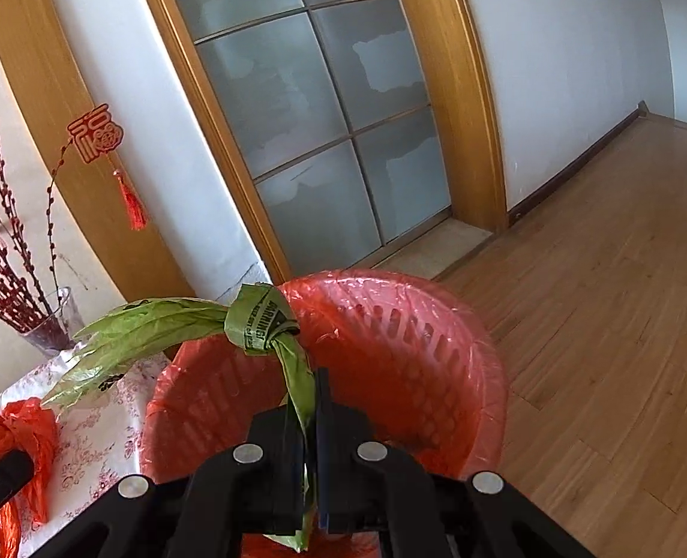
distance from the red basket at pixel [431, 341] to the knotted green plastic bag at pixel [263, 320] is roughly 23 cm
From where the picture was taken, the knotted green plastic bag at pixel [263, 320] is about 12 cm away.
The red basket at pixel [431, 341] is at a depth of 32 cm.
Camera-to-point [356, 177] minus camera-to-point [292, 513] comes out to 132 cm.
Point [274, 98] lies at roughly 110 cm from the camera.
